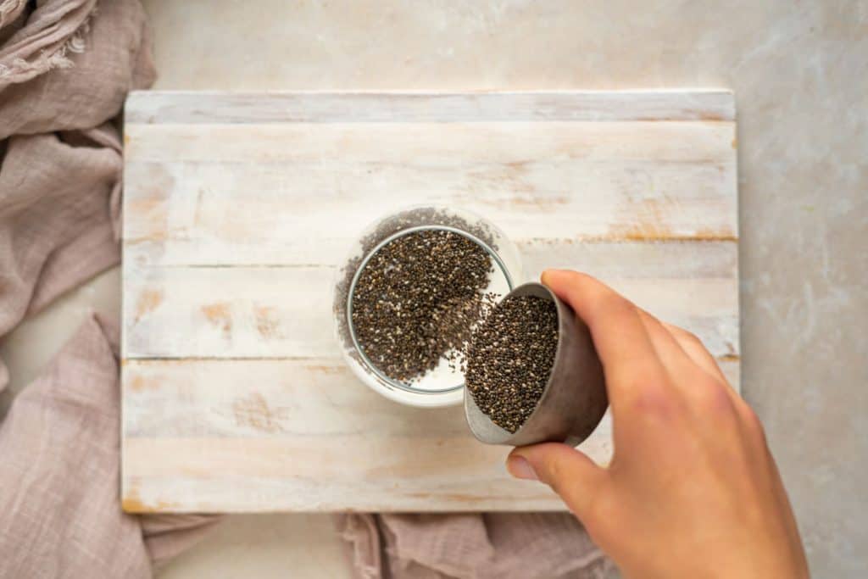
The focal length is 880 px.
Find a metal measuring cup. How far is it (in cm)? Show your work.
Location: (562, 388)
Endpoints: (527, 443), (584, 324)
Span in pixels = √((584 − 527)² + (443 − 324)²) = 132 px
True span ≈ 5.9 cm
Depth = focal length × true span ÷ span in pixels = 880 × 5.9 ÷ 132 = 39.3 cm
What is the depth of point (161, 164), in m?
0.557
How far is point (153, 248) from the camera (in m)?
0.555
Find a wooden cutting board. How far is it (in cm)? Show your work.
Location: (287, 242)
Endpoints: (122, 364), (734, 151)
Span in pixels = √((734 − 122)² + (364 − 151)²) = 648 px
True span ≈ 40.7 cm
Depth = focal length × true span ÷ span in pixels = 880 × 40.7 ÷ 648 = 55.3 cm
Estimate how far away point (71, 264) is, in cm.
59.0
